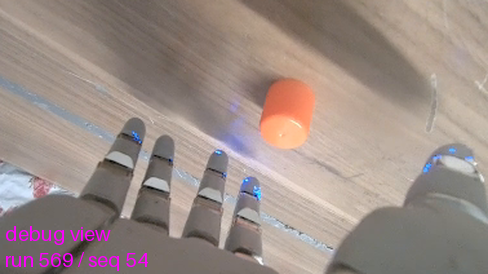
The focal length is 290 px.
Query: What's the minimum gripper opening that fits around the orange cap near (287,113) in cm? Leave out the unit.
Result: 2.5
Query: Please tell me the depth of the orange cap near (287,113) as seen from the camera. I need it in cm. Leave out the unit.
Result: 14.3
